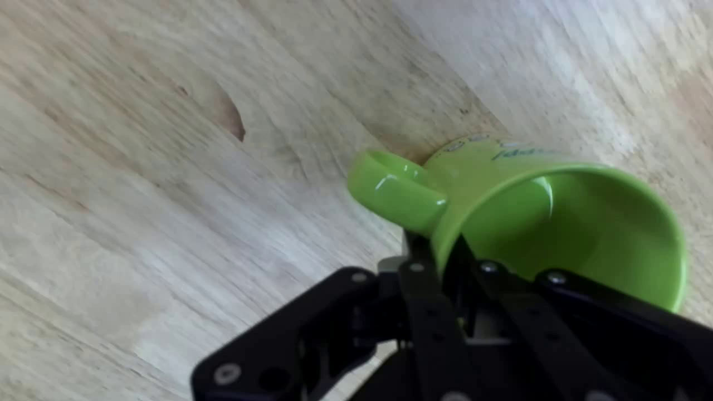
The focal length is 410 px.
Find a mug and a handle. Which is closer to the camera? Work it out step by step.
Mug: at (562, 223), depth ≈ 21.1 cm
Handle: at (390, 190), depth ≈ 15.8 cm
Comparison: 15.8 < 21.1
Closer: handle
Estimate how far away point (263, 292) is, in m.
0.249
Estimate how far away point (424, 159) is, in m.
0.224
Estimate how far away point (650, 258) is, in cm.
15.4
